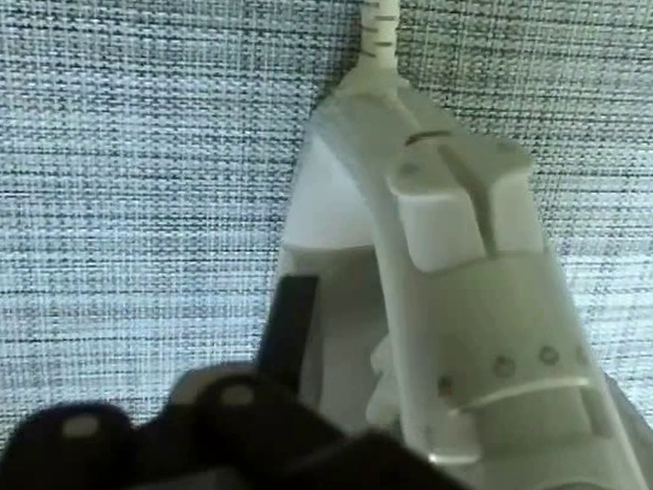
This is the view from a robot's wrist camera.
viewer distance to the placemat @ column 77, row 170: 29 cm.
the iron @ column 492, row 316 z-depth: 15 cm.
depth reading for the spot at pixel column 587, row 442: 14 cm.
